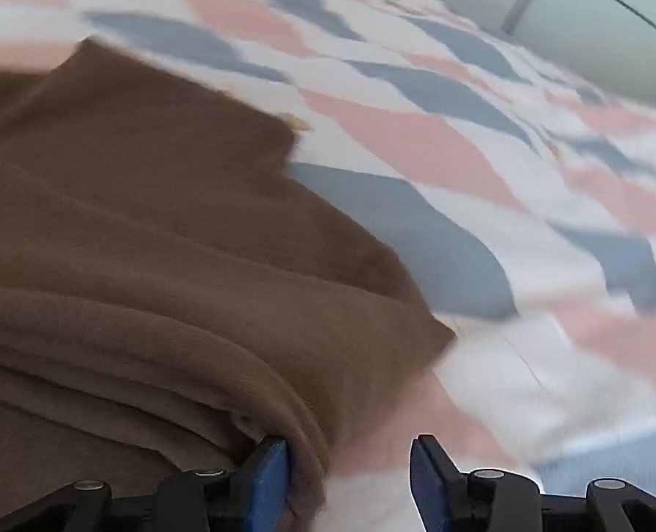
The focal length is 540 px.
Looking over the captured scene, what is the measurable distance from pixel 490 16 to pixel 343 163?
63.84 inches

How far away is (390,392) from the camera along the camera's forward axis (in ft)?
0.704

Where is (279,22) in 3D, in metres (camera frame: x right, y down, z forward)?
(-0.056, -0.279, 0.581)

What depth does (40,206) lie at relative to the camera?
19.5 cm

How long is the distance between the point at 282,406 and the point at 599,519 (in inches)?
3.59

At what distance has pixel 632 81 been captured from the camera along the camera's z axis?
1.628 m

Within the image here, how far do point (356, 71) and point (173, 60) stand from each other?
19.7 cm

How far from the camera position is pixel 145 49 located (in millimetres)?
417

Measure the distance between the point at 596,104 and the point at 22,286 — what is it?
86.4 cm

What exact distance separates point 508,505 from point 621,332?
32.4 cm

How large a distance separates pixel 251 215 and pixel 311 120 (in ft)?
0.496

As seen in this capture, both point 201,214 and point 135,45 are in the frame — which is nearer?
point 201,214

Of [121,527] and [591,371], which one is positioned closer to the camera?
[121,527]

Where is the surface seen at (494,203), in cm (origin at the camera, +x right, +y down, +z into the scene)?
(13.2, -5.1, 42.3)

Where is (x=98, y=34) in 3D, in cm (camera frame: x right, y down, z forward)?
(-19.7, -20.3, 41.4)

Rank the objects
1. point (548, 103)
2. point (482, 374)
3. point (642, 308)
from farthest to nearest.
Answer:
point (548, 103)
point (642, 308)
point (482, 374)

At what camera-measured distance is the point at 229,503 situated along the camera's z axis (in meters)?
0.089

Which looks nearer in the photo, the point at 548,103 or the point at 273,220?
the point at 273,220

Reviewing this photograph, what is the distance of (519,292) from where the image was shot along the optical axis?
34.9 cm

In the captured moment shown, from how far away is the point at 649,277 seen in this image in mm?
444

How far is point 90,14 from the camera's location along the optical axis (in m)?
0.449

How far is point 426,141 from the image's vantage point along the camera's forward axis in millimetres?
455

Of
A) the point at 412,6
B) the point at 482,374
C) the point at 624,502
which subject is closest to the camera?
the point at 624,502
